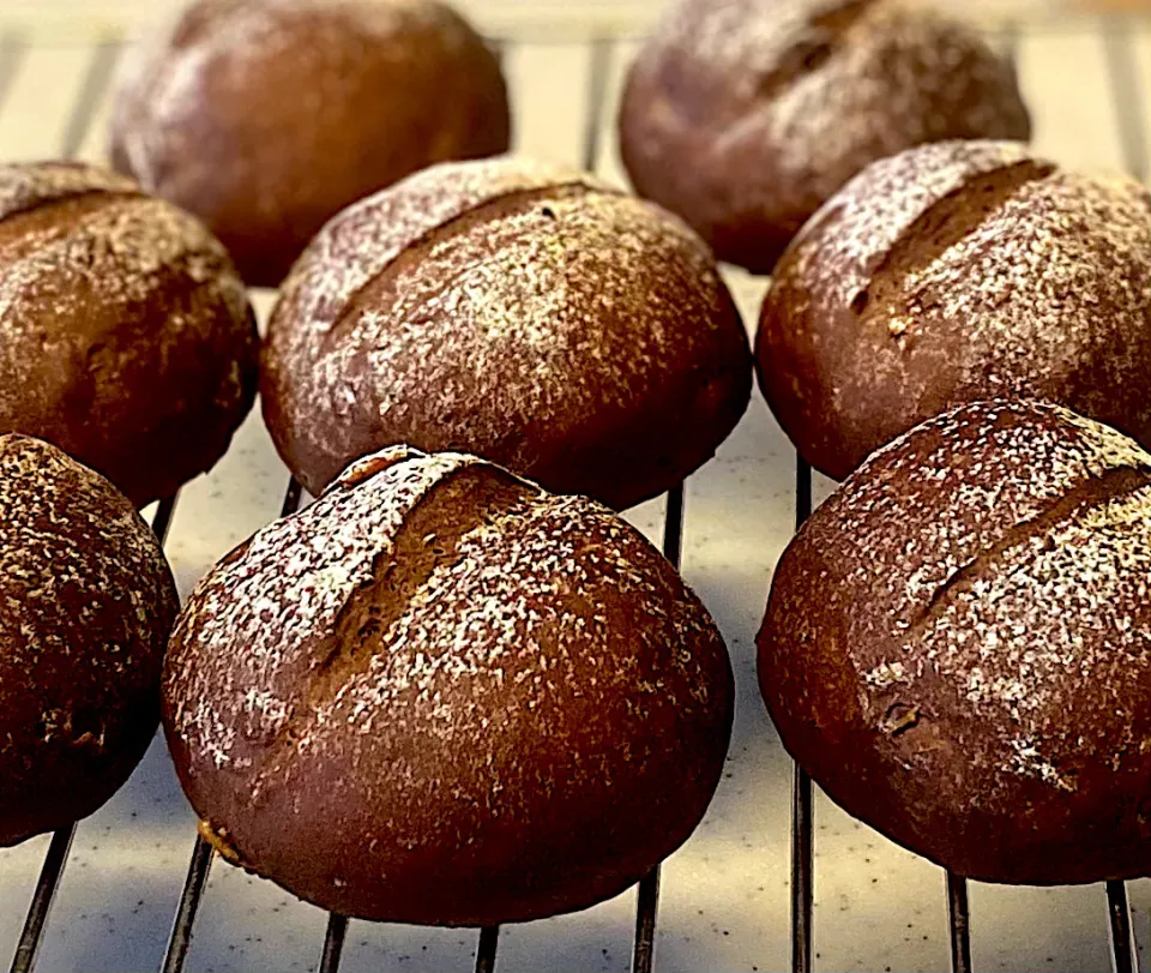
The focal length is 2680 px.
width (the round bread bun at (x=446, y=701)): 98 mm
estimated depth of the round bread bun at (x=446, y=701): 457 mm
